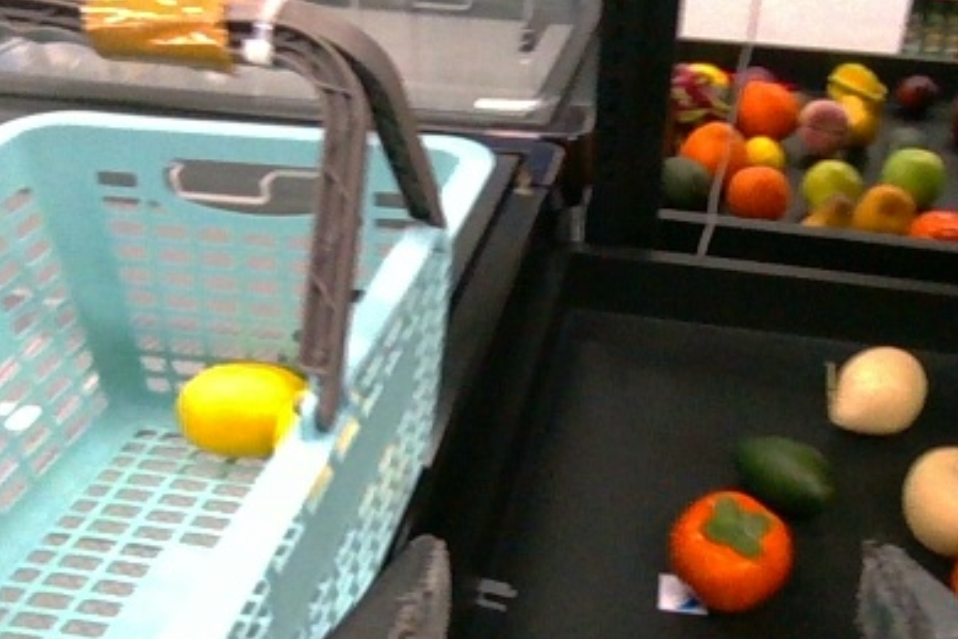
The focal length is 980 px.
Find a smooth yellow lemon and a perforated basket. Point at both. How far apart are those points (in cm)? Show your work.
Smooth yellow lemon: at (244, 406), depth ~ 56.2 cm
Perforated basket: at (82, 507), depth ~ 56.3 cm
Offset across the image ~ 11.1 cm
Depth offset = 56.3 - 56.2 = 0.1 cm
Total distance = sqrt(offset across the image**2 + depth offset**2) = sqrt(11.1**2 + 0.1**2) = 11.1 cm
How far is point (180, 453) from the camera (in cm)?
60.3
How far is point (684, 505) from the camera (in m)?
0.797
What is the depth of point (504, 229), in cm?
86.9
